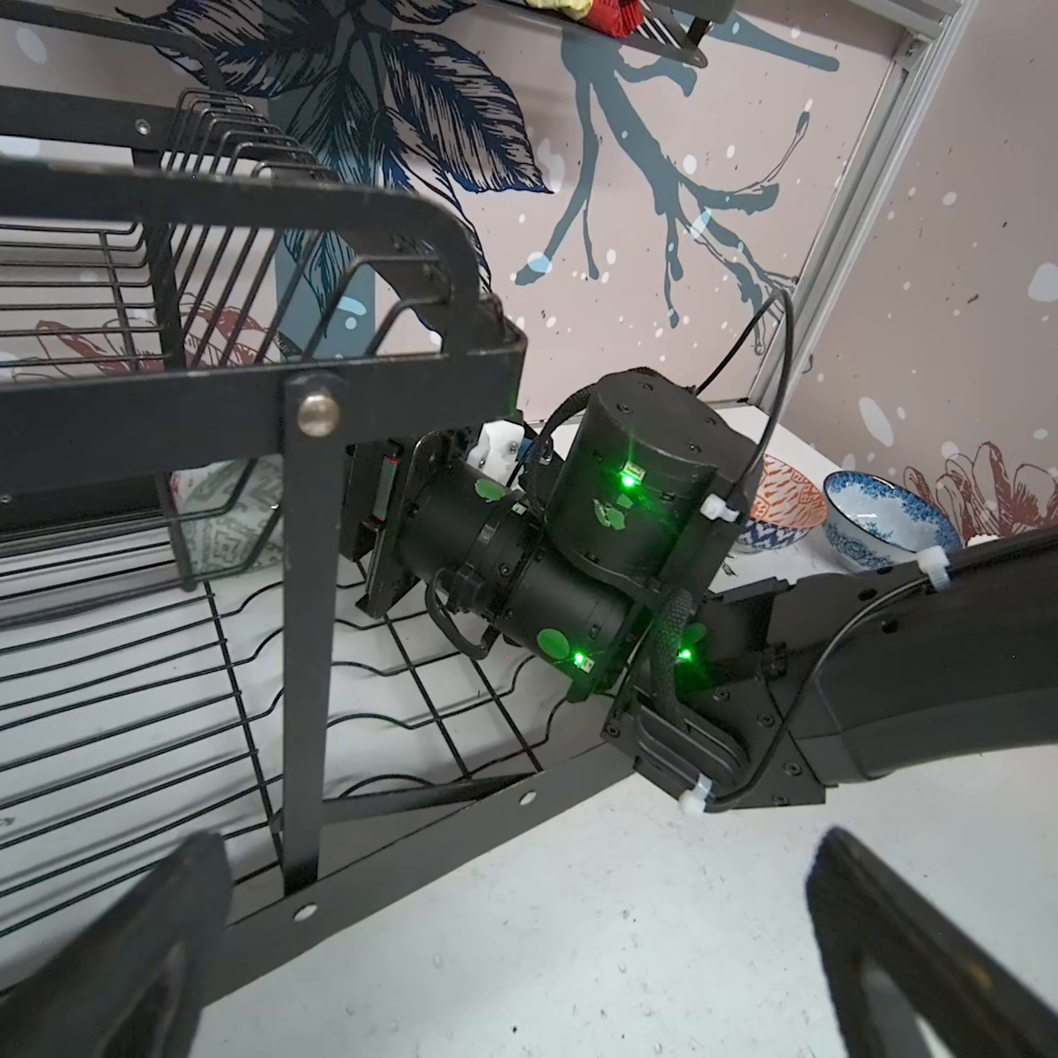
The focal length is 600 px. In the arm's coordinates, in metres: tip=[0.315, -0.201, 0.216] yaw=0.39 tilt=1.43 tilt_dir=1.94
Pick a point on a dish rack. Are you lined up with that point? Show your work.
Dish rack: pixel (37, 430)
Spot straight below the gripper: below the image
Gap right in the image: about -0.079 m
Gap up in the image: about 0.031 m
Image right, in the arm's axes = (cos(yaw), sin(yaw)) = (cos(0.39), sin(0.39)) = (0.925, 0.380)
Image up, in the arm's axes = (-sin(yaw), cos(yaw)) = (-0.380, 0.925)
Move = gap right * image right + gap up * image up = -0.079 * (0.925, 0.380) + 0.031 * (-0.380, 0.925) = (-0.085, -0.001) m
Goal = tip + move = (0.315, -0.201) + (-0.085, -0.001) = (0.230, -0.202) m
Distance to move = sqrt((-0.085)^2 + (-0.001)^2) = 0.085 m
Lined up (within 0.02 m)? 0.085 >= 0.02, so no
